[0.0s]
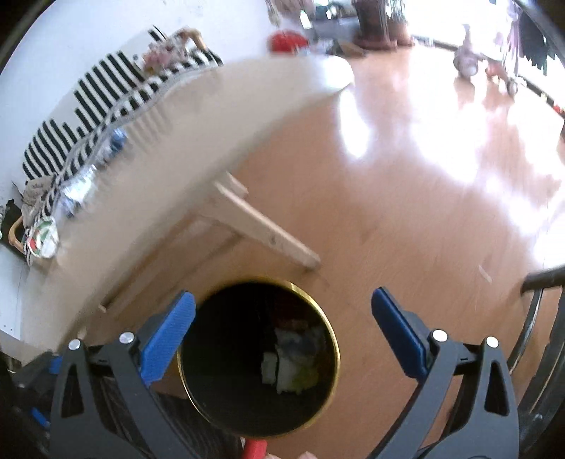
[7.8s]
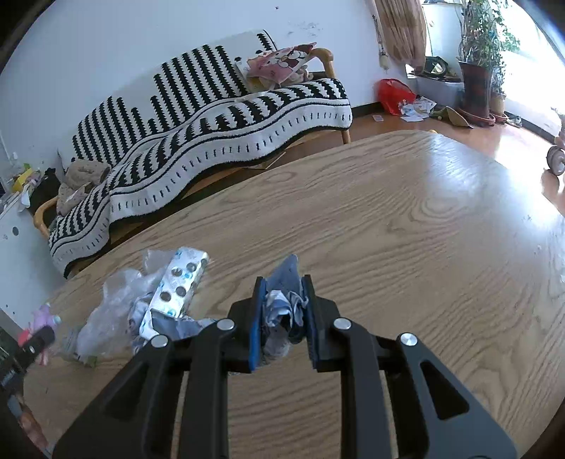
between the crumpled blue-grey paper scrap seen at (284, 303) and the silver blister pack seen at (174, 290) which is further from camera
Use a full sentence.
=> Of the crumpled blue-grey paper scrap seen at (284, 303) and the silver blister pack seen at (174, 290), the one with the larger depth is the silver blister pack.
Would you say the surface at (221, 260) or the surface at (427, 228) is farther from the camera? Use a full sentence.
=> Of the surface at (221, 260) and the surface at (427, 228), the one farther from the camera is the surface at (221, 260).
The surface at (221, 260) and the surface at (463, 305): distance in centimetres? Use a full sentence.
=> The Euclidean distance from the surface at (221, 260) to the surface at (463, 305) measures 23.5 centimeters.
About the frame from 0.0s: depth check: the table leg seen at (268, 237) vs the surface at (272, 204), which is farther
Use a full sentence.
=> Comparing the table leg seen at (268, 237) with the surface at (272, 204), the object at greater depth is the surface at (272, 204).
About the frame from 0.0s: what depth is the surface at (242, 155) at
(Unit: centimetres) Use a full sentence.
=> The depth of the surface at (242, 155) is 16.5 centimeters.
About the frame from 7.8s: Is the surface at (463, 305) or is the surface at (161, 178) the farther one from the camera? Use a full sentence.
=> Of the surface at (463, 305) and the surface at (161, 178), the camera is farther from the surface at (161, 178).
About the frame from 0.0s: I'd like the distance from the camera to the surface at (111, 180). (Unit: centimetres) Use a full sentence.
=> The z-distance from the camera to the surface at (111, 180) is 25.3 centimeters.
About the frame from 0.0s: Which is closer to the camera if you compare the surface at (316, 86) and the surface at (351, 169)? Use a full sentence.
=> Between the surface at (316, 86) and the surface at (351, 169), the one that comes first in depth is the surface at (316, 86).
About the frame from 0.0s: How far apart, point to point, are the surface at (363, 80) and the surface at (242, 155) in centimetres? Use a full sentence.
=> The direct distance between the surface at (363, 80) and the surface at (242, 155) works out to 143.8 centimeters.
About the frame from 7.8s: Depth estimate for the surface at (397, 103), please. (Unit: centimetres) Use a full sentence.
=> The surface at (397, 103) appears at a camera distance of 151.7 centimeters.
